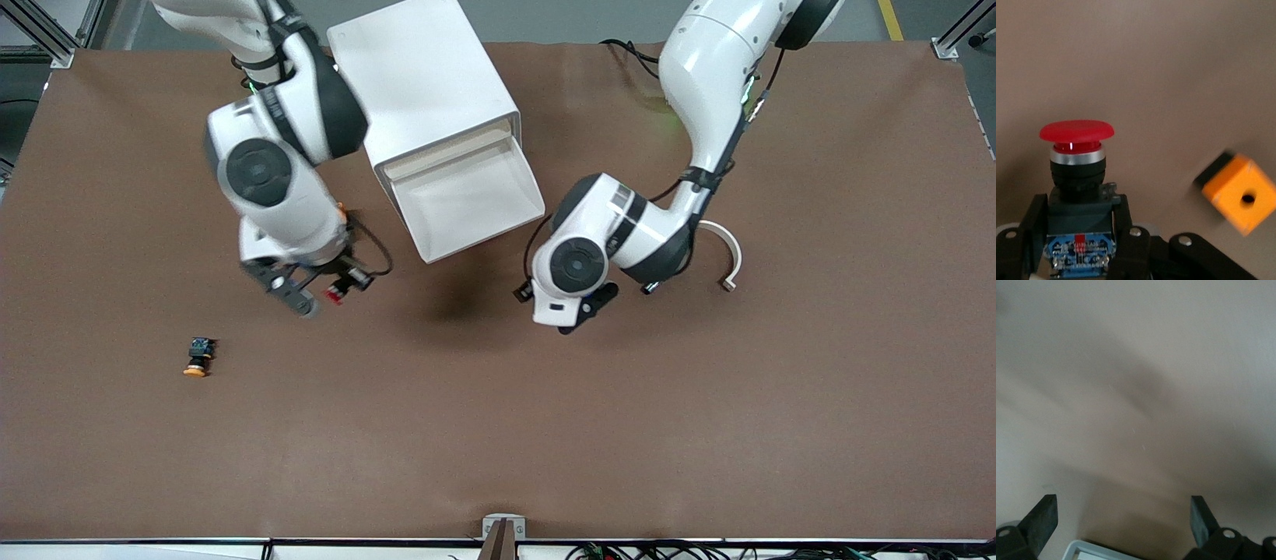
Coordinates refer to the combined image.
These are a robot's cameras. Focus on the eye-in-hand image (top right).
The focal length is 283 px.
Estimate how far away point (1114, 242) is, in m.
0.138
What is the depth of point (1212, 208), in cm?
44.5
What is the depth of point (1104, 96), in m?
0.408
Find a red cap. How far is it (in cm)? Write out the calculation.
Position in the image: (1076, 132)
Edge pixels: (1044, 139), (1113, 134)
Span in pixels = √((1113 - 1044)² + (139 - 134)²) = 69 px
True span ≈ 3.6 cm
Distance from the camera = focal length · true span / span in pixels = 283 · 3.6 / 69 = 14.8 cm
